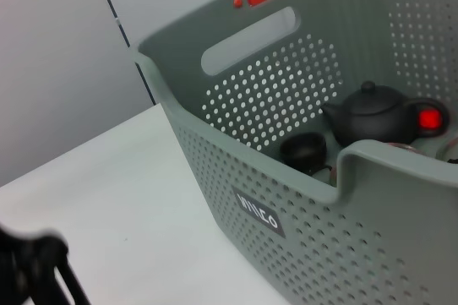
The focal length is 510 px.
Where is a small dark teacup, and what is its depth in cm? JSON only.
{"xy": [302, 148], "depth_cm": 51.9}
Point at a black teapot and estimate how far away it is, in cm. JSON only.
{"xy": [373, 115], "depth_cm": 48.0}
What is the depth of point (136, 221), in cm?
55.1
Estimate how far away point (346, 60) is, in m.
0.528
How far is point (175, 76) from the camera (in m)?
0.456
